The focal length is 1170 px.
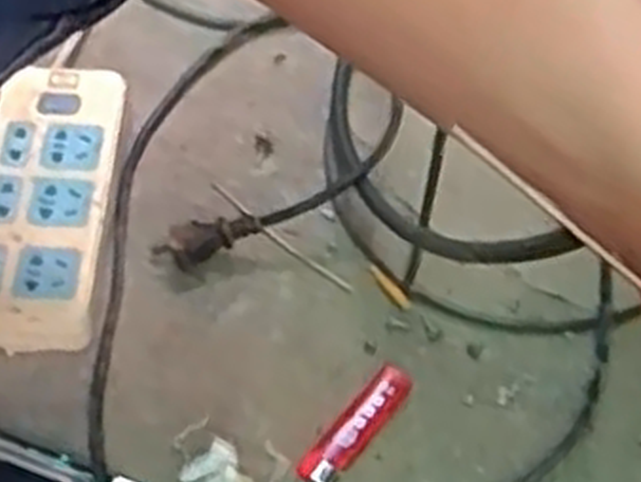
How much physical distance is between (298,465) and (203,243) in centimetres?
14.4

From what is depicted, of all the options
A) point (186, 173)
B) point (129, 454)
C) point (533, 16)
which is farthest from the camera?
point (186, 173)

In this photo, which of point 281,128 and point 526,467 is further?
point 281,128

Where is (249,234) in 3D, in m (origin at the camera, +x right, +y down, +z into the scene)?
(-0.043, -0.004, 0.720)

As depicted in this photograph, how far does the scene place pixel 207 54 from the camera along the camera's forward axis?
2.625 feet

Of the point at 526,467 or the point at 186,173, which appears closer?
the point at 526,467

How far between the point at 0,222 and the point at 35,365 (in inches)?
3.30

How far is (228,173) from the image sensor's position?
749 millimetres

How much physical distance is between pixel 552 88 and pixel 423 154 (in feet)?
1.533

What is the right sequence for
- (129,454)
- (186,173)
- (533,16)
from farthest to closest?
(186,173)
(129,454)
(533,16)

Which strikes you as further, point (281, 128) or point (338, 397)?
point (281, 128)

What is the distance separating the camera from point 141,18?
0.816m

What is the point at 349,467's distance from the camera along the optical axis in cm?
64.1

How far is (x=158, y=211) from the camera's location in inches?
28.72

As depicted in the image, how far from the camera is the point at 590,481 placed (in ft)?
2.094

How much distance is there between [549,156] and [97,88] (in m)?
0.501

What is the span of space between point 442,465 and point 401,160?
20.7 cm

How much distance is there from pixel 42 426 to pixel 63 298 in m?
0.071

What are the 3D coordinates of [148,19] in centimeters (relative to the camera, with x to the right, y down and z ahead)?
(-11.5, -14.8, 81.5)

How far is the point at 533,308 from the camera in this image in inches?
27.66

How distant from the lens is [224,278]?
71.0 cm

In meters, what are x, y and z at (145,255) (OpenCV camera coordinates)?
(-0.104, 0.009, 0.710)

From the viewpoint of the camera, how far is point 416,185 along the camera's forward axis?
0.745 m
